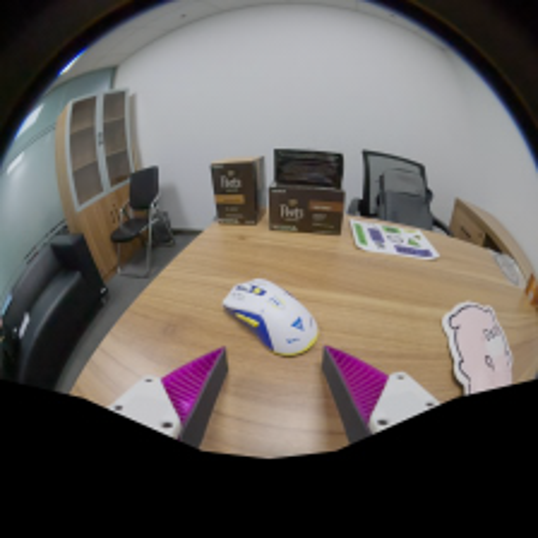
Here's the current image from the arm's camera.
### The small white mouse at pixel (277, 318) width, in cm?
Approximately 5.6 cm.

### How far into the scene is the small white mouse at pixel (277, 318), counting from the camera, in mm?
Approximately 215 mm.

